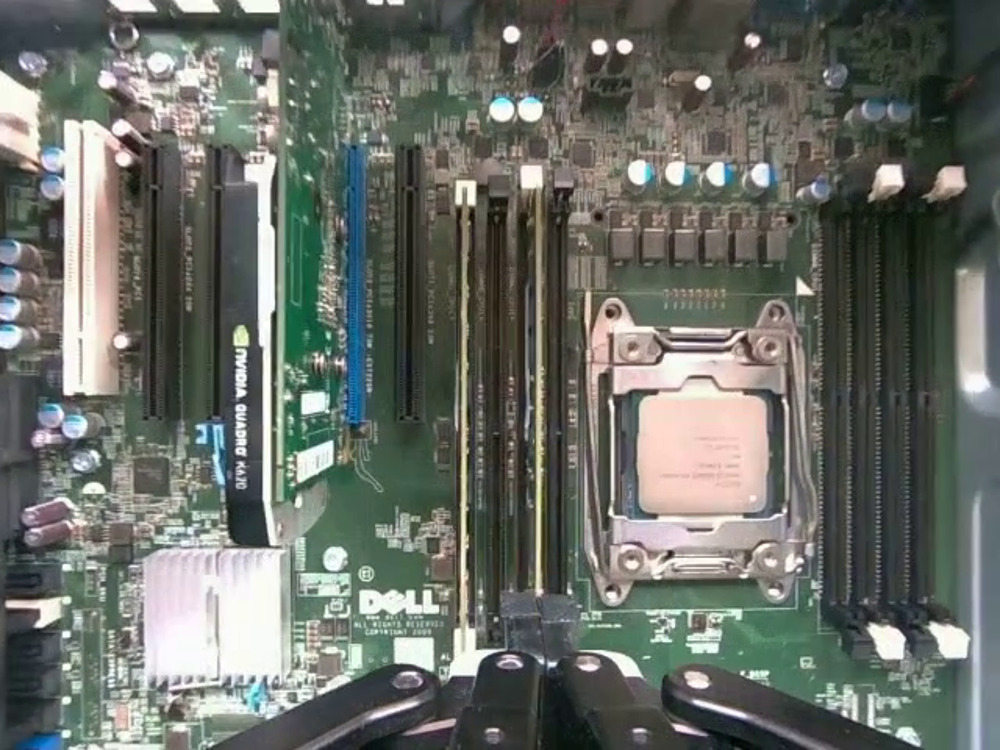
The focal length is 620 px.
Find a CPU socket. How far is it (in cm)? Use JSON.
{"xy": [699, 492], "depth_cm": 20.3}
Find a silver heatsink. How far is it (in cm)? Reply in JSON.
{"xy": [216, 608], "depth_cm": 19.5}
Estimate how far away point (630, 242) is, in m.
0.203
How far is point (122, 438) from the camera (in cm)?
20.5
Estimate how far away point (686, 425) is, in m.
0.203
